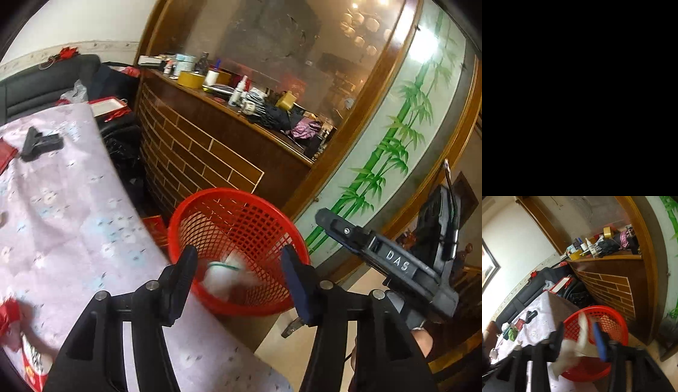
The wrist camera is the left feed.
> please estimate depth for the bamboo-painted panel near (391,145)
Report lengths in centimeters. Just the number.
39.7
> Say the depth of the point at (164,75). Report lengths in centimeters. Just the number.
65.3
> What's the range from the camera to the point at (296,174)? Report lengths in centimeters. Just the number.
49.4
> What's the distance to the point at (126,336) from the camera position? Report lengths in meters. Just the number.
0.128
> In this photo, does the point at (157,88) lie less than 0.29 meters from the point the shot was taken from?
no
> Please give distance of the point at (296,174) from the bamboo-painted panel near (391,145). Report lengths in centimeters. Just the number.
32.7
